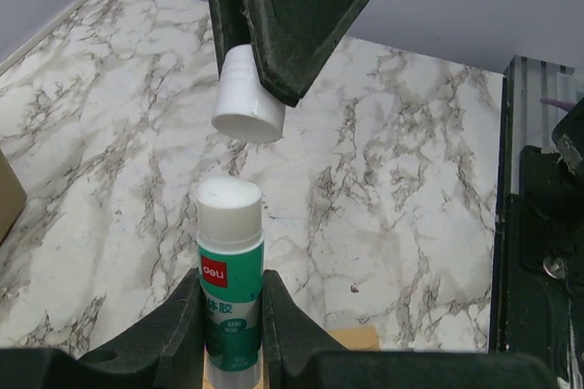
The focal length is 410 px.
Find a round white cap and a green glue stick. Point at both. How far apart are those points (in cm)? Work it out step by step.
Round white cap: pixel (228, 201), depth ~ 10.4 cm
Green glue stick: pixel (231, 238), depth ~ 10.8 cm
Gap across the image ~ 0.9 cm
Depth gap = 10.8 - 10.4 = 0.4 cm
Straight-line distance = sqrt(gap across the image**2 + depth gap**2) = sqrt(0.9**2 + 0.4**2) = 1.0 cm
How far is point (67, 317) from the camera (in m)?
0.40
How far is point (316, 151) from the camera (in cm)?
53.6
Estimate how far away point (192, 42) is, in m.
0.66
